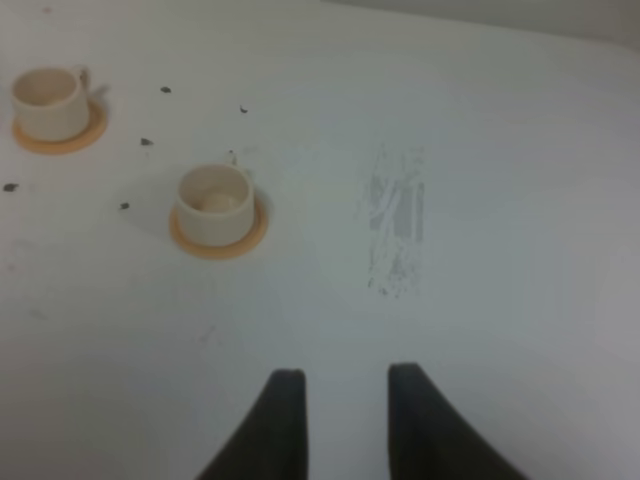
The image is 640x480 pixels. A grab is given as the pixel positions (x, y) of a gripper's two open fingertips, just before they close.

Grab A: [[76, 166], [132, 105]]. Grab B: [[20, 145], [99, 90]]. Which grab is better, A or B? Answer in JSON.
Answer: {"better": "B", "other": "misses"}

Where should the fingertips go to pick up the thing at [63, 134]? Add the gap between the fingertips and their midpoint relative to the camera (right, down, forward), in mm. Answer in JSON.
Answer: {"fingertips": [[4, 122], [102, 103]], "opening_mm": 77, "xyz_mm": [-222, -106, 510]}

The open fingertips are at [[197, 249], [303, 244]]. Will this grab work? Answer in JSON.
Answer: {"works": false, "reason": "finger_hits_object"}

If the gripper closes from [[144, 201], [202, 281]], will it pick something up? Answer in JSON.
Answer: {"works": false, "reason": "slips"}

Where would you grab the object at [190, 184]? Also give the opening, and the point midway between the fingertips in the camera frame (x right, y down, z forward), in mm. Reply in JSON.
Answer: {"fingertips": [[163, 219], [267, 213]], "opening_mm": 77, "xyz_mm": [-80, -19, 460]}

